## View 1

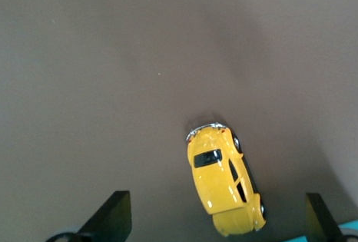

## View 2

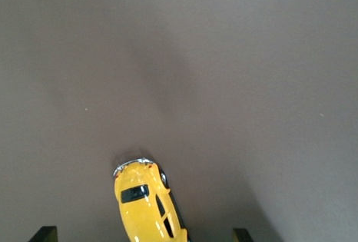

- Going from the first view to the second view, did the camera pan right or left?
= right
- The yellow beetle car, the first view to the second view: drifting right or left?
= left
